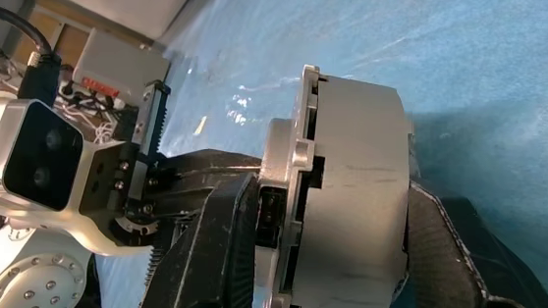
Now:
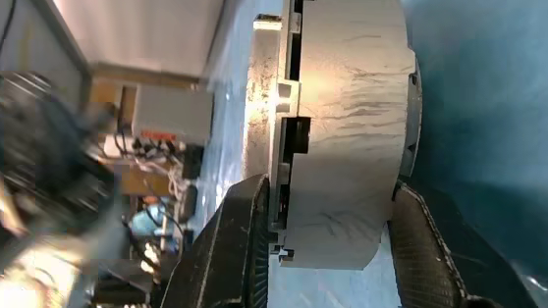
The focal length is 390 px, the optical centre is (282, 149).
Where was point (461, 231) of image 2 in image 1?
on the gripper
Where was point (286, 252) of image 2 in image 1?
on the gripper
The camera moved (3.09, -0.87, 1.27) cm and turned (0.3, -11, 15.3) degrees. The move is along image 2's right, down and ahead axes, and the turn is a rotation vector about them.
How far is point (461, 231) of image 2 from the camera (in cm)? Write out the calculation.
Same point in image 1: it moves with the camera, so can't triangulate
Depth ≈ 6.8 cm
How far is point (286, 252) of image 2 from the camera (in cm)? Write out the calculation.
Same point in image 1: it moves with the camera, so can't triangulate
Depth ≈ 10.6 cm
